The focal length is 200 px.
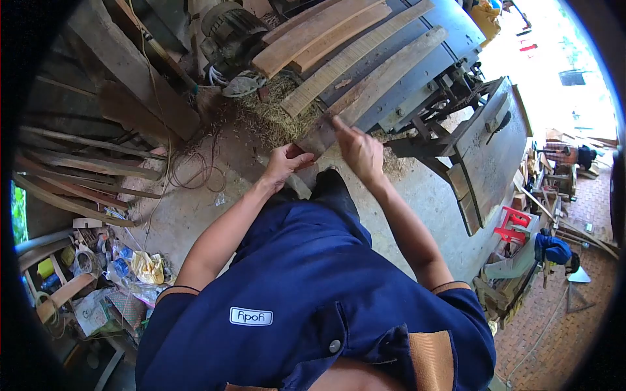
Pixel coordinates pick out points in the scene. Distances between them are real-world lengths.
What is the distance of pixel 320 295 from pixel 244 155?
117.2cm

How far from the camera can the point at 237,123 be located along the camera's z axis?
1130mm

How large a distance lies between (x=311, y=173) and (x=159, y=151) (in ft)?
3.573

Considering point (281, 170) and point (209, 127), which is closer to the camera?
point (281, 170)

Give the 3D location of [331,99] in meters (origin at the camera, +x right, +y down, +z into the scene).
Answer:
(0.031, -0.243, 0.454)

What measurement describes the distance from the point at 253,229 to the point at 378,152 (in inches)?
11.66

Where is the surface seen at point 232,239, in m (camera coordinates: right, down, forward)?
(-0.154, 0.075, 0.329)

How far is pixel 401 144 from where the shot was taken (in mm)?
783

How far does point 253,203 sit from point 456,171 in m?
0.569

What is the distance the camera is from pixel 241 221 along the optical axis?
35.3 centimetres

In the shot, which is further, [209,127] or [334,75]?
[209,127]

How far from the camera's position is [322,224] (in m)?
0.373

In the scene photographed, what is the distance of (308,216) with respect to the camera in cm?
38.1

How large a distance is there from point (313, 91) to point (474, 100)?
2.145ft

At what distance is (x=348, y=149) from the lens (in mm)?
398

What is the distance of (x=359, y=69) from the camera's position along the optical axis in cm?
44.9

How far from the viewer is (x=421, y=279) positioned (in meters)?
0.317

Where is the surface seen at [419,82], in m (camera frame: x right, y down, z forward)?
(0.309, -0.352, 0.486)

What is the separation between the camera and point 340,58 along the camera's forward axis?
0.425 metres

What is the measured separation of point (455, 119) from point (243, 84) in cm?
168.3
